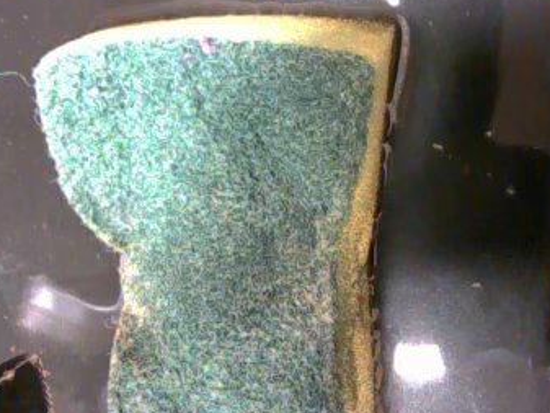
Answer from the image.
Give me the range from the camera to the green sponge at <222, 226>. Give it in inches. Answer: 3.7 in from the camera.
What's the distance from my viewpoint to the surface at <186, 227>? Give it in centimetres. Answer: It's roughly 9.6 cm from the lens.
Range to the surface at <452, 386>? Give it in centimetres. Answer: That's 11.1 cm.
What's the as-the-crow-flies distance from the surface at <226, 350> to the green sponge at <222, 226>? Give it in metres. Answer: About 0.023 m.
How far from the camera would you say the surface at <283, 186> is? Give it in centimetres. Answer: That's 9.1 cm.
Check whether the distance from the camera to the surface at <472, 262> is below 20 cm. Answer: yes
